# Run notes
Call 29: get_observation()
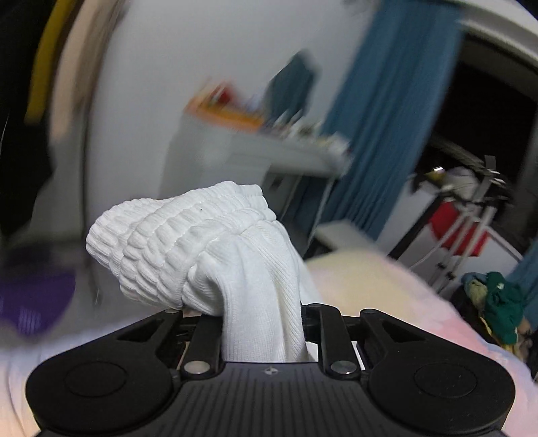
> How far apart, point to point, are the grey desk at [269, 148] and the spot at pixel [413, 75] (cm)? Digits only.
130.3
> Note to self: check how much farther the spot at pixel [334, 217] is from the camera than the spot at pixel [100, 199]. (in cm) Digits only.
95.3
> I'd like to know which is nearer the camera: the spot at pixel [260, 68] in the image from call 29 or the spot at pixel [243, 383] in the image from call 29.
spot at pixel [243, 383] in the image from call 29
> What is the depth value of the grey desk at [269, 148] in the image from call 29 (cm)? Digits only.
115.9
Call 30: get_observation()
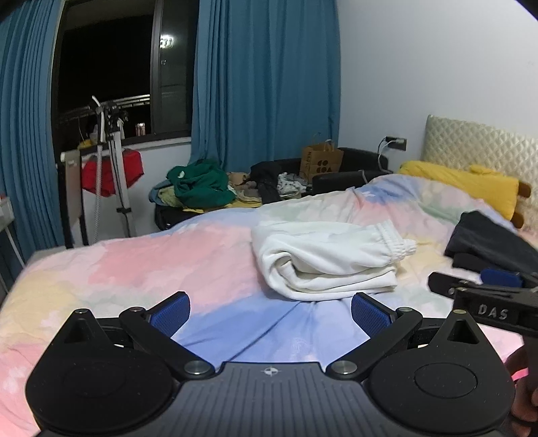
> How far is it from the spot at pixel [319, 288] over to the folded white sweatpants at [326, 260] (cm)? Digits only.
5.4
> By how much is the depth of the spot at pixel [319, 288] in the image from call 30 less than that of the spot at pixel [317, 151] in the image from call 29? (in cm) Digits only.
96.7
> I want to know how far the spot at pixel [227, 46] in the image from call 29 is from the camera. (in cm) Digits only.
99.4
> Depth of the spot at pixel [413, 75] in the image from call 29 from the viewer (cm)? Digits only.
135.2
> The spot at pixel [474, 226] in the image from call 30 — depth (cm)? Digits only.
60.2
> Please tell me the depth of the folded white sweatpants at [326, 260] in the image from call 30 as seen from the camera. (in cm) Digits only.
45.8
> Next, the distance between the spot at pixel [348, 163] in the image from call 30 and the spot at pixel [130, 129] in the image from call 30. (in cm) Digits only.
190.4
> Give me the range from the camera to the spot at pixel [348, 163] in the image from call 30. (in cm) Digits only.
196.1
